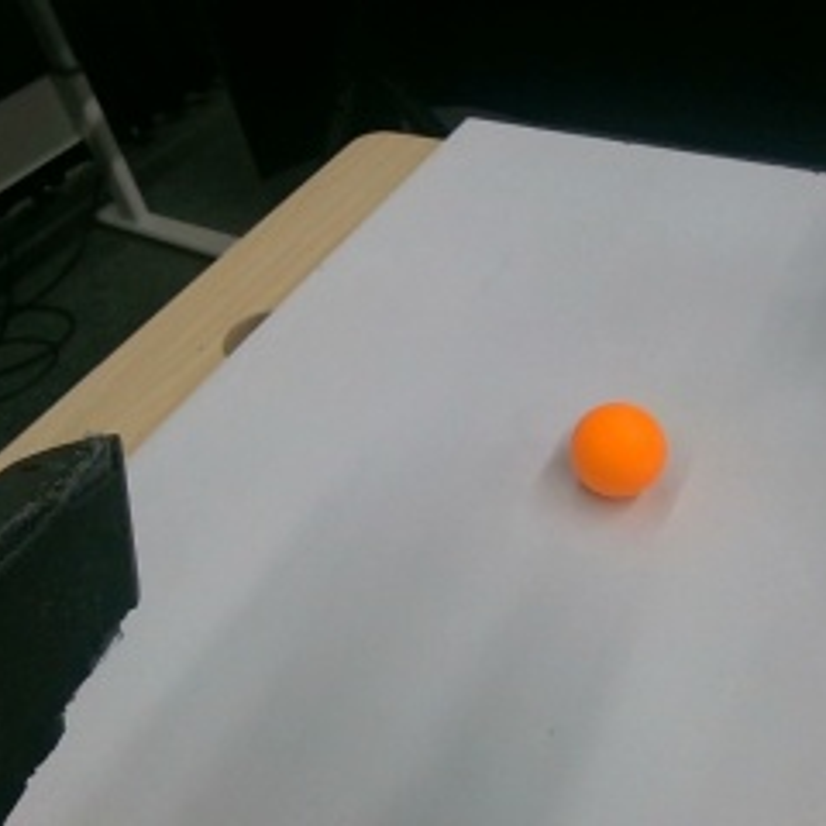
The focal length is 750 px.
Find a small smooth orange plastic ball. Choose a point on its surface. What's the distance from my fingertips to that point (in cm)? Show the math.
Where the fingertips would meet: at (493, 462), depth ≈ 11.4 cm
Small smooth orange plastic ball: at (621, 445), depth ≈ 30.5 cm
Ahead = object depth − fingertip depth = 30.5 − 11.4 = 19.1 cm
Right of the fingertips ≈ 6.8 cm
Down from the fingertips ≈ 0.6 cm
Straight-line distance = √(ahead² + right² + down²) = √(19.1² + 6.8² + 0.6²) = 20.3 cm
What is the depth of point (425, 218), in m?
0.49
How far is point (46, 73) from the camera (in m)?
1.56
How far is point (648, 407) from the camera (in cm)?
36.3
